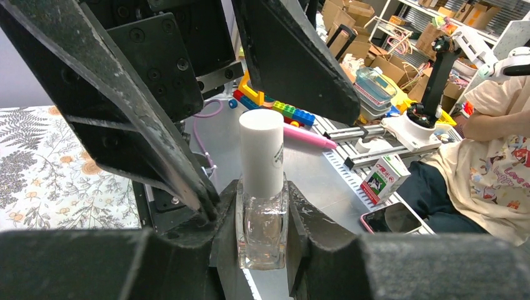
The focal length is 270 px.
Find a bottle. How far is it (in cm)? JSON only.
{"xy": [262, 197], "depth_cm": 10.5}
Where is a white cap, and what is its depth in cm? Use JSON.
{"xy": [260, 121], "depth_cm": 9.3}
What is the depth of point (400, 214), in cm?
65.0
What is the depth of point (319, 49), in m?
0.10
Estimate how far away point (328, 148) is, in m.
0.77
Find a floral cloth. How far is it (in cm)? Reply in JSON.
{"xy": [61, 195], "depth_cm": 48.5}
